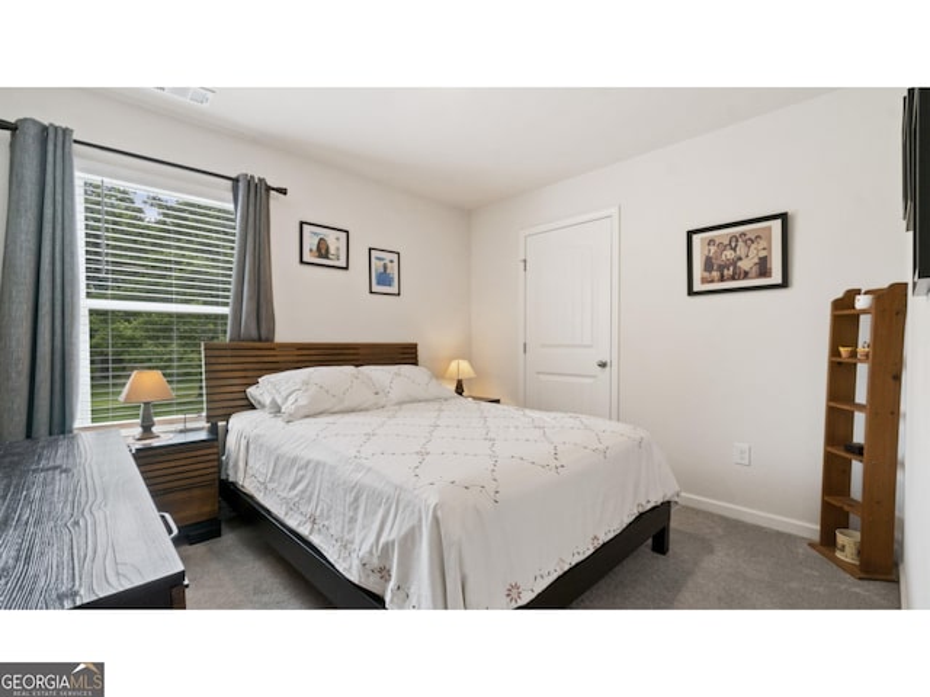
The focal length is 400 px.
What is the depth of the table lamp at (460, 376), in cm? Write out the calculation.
Opposite edges: (461, 358), (461, 396)
True size ≈ 35.0 cm
Size in pixels = 396 - 358 = 38 px
Distance = focal length × true size / size in pixels = 400 × 35.0 / 38 = 368.4 cm
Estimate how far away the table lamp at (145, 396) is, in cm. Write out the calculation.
Opposite edges: (146, 369), (146, 440)
True size ≈ 36.8 cm
Size in pixels = 440 - 369 = 71 px
Distance = focal length × true size / size in pixels = 400 × 36.8 / 71 = 207.3 cm
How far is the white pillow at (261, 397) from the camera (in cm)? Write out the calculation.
Opposite edges: (249, 387), (275, 413)
True size ≈ 23.6 cm
Size in pixels = √((275 - 249)² + (413 - 387)²) = 37 px
Distance = focal length × true size / size in pixels = 400 × 23.6 / 37 = 255.1 cm
